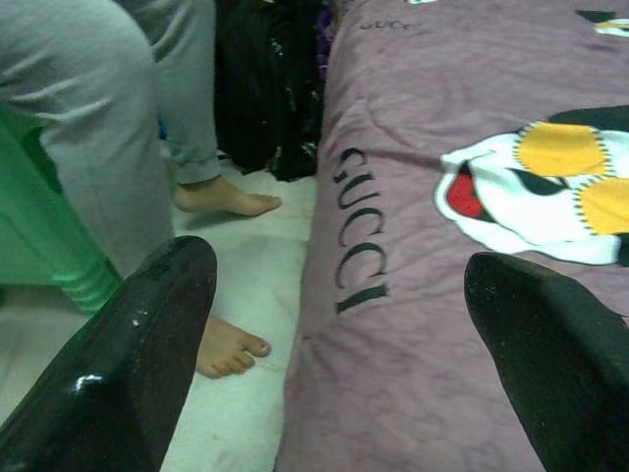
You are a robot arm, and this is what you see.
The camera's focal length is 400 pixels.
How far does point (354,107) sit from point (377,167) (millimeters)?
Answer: 131mm
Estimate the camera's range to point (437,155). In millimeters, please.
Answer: 347mm
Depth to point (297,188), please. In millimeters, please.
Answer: 1031mm
